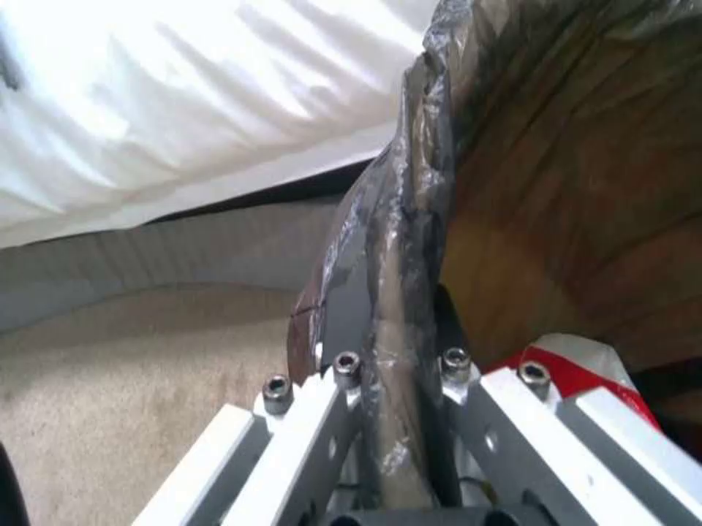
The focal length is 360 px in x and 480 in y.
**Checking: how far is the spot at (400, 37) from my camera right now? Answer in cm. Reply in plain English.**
Close to 41.3 cm.

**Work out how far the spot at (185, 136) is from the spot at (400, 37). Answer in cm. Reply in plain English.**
About 27.5 cm, straight-line.

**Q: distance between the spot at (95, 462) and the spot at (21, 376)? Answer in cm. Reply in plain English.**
That's roughly 29.3 cm.

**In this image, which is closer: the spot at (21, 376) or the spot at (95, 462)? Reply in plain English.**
I'd say the spot at (95, 462).

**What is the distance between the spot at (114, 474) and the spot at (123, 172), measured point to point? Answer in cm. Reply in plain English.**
The distance is about 36.2 cm.

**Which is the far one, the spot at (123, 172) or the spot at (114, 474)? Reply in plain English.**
Looks like the spot at (114, 474).

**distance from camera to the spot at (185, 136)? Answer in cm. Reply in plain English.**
44.4 cm or so.

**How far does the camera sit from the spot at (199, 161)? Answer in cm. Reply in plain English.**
I'd say 45.8 cm.

